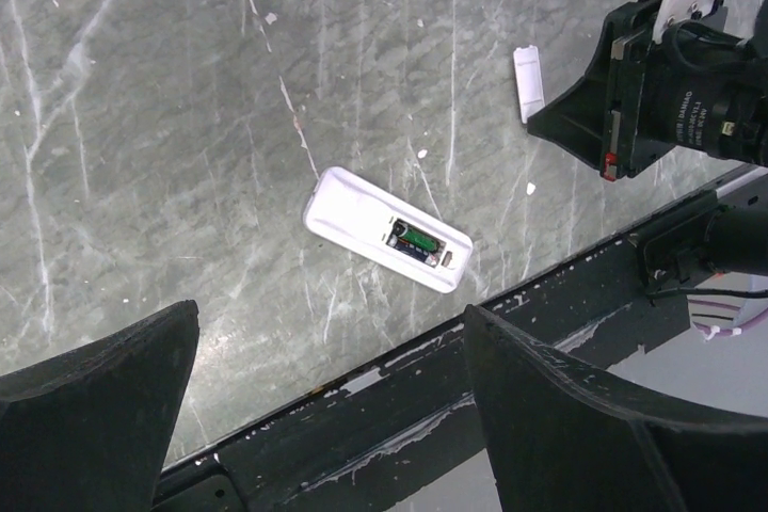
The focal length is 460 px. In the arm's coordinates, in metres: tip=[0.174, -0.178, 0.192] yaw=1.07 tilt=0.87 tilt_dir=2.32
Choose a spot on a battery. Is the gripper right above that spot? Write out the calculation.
Battery: pixel (422, 240)
Spot straight below the gripper: (247, 263)
Gap right in the picture ≈ 0.124 m
Gap up in the picture ≈ 0.015 m
Picture right, in the arm's axes = (cos(yaw), sin(yaw)) = (cos(1.07), sin(1.07)) = (0.480, 0.877)
Picture up, in the arm's axes = (-sin(yaw), cos(yaw)) = (-0.877, 0.480)
Move = gap right × picture right + gap up × picture up = 0.124 × (0.480, 0.877) + 0.015 × (-0.877, 0.480) = (0.046, 0.116) m
New position = tip + move = (0.174, -0.178) + (0.046, 0.116) = (0.220, -0.062) m
Length of the move = √(0.046² + 0.116²) = 0.125 m
Lined up (within 0.02 m)? 0.125 ≥ 0.02, so no
